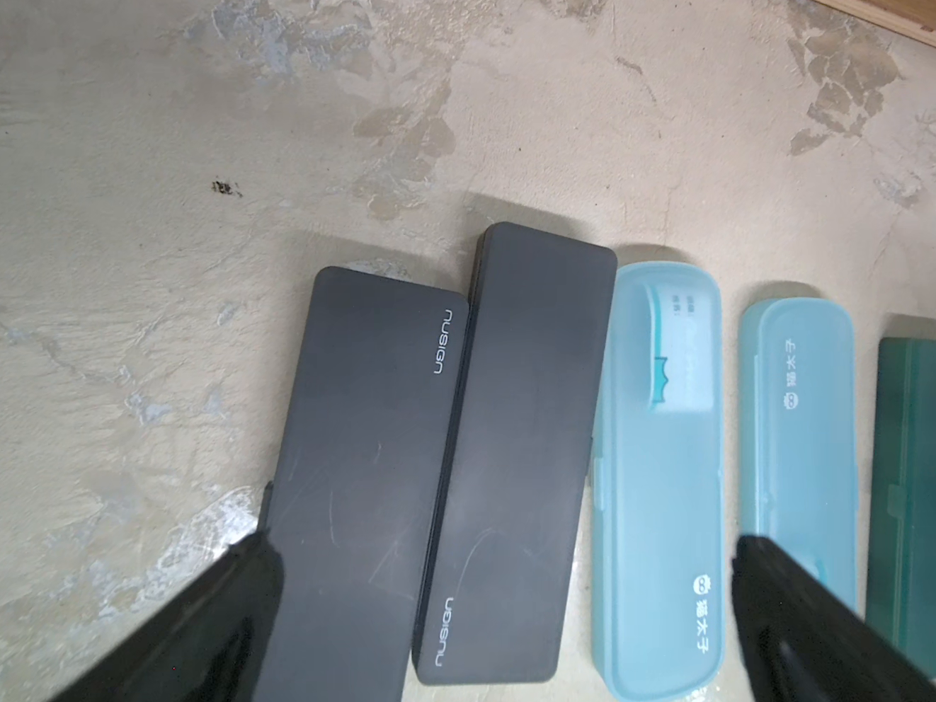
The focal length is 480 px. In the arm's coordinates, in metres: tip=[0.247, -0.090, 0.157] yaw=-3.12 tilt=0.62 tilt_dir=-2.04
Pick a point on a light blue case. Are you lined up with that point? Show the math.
Light blue case: at (798, 459)
Spot straight below the gripper: (425, 433)
Gap right in the picture ≈ 0.219 m
Gap up in the picture ≈ -0.031 m
Picture right, in the arm's axes = (cos(yaw), sin(yaw)) = (cos(-3.12), sin(-3.12)) = (-1.000, -0.022)
Picture up, in the arm's axes = (-sin(yaw), cos(yaw)) = (0.022, -1.000)
Move = gap right × picture right + gap up × picture up = 0.219 × (-1.000, -0.022) + (-0.031) × (0.022, -1.000) = (-0.220, 0.026) m
New position = tip + move = (0.247, -0.090) + (-0.220, 0.026) = (0.027, -0.064) m
Distance to move = √((-0.220)² + 0.026²) = 0.222 m
Lined up (within 0.02 m)? 0.222 ≥ 0.02, so no
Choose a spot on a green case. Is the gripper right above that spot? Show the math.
Green case: at (931, 436)
Spot straight below the gripper: (425, 433)
Gap right in the picture ≈ 0.317 m
Gap up in the picture ≈ -0.023 m
Picture right, in the arm's axes = (cos(yaw), sin(yaw)) = (cos(-3.12), sin(-3.12)) = (-1.000, -0.022)
Picture up, in the arm's axes = (-sin(yaw), cos(yaw)) = (0.022, -1.000)
Move = gap right × picture right + gap up × picture up = 0.317 × (-1.000, -0.022) + (-0.023) × (0.022, -1.000) = (-0.318, 0.016) m
New position = tip + move = (0.247, -0.090) + (-0.318, 0.016) = (-0.071, -0.074) m
Distance to move = √((-0.318)² + 0.016²) = 0.318 m
Lined up (within 0.02 m)? 0.318 ≥ 0.02, so no
